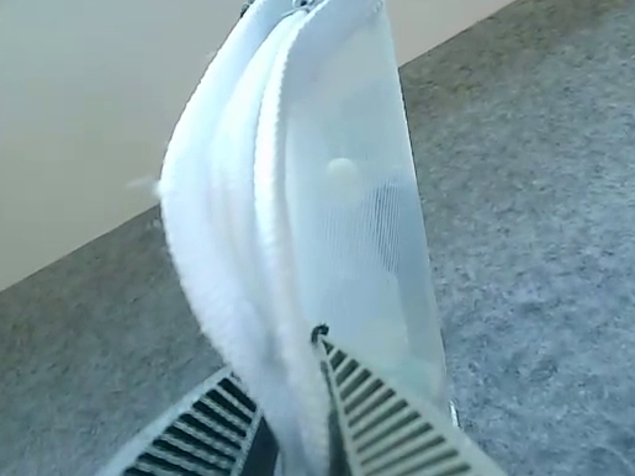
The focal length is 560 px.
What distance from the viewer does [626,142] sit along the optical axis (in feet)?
1.71

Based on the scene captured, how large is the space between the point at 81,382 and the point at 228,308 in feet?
1.83

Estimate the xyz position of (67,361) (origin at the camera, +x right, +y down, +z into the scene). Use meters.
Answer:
(-0.283, 0.140, 0.628)

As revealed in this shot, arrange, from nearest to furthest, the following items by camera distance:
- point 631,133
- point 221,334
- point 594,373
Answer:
point 221,334 → point 594,373 → point 631,133

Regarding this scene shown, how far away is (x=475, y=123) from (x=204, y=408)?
0.59 m

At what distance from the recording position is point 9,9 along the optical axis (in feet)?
1.88

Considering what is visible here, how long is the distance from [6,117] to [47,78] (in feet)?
0.23

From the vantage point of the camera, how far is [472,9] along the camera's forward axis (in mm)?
765

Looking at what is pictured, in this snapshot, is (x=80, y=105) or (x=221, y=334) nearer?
(x=221, y=334)

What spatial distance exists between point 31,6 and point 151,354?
37.5 cm

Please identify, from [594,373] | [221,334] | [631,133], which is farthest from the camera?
[631,133]

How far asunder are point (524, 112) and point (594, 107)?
0.07 m

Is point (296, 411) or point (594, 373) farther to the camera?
point (594, 373)

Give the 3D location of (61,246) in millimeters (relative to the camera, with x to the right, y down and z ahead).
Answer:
(-351, 11, 768)

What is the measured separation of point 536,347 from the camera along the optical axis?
42.8 centimetres

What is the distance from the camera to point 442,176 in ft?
1.98

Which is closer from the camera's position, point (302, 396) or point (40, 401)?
point (302, 396)

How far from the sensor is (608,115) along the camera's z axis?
0.55 metres

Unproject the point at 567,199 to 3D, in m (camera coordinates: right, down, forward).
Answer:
(0.226, -0.035, 0.506)

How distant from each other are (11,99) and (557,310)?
0.60 meters

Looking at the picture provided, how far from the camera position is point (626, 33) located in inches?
24.48

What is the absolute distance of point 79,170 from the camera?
2.317 feet

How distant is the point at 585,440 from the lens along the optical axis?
37.1 cm
